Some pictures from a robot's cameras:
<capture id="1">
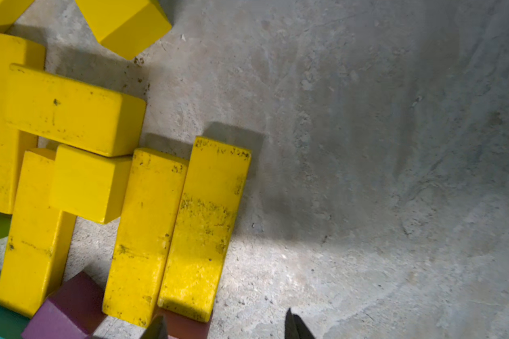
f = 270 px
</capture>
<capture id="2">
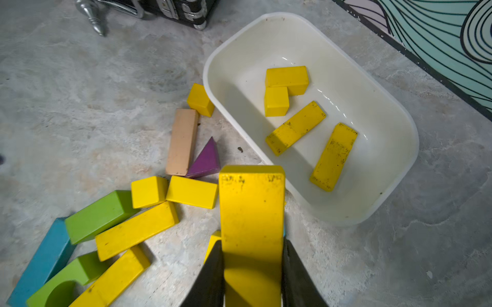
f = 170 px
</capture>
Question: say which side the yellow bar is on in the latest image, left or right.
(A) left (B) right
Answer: B

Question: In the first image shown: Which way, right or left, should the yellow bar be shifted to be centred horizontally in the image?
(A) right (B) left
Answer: A

